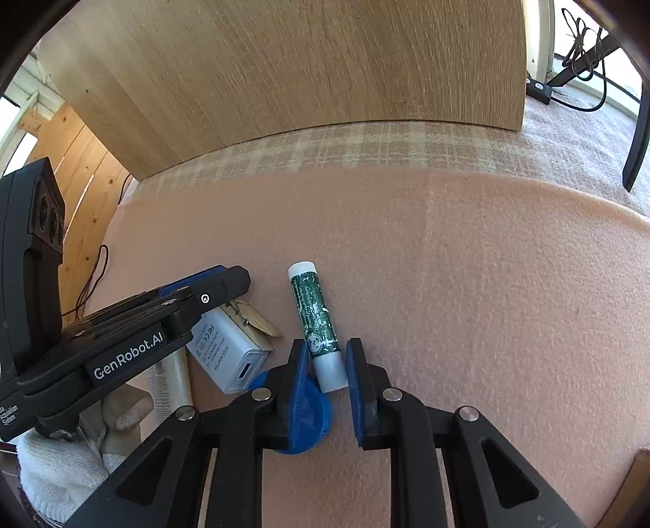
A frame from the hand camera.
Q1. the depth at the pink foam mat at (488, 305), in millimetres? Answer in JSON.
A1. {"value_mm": 107}

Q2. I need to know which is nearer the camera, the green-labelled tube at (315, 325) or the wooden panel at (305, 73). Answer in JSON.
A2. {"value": "green-labelled tube"}

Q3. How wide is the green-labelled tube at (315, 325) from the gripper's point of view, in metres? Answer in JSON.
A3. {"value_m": 0.015}

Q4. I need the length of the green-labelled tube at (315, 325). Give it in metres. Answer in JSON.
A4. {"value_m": 0.068}

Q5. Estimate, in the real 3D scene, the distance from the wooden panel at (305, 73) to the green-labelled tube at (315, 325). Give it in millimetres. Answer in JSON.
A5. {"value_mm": 181}

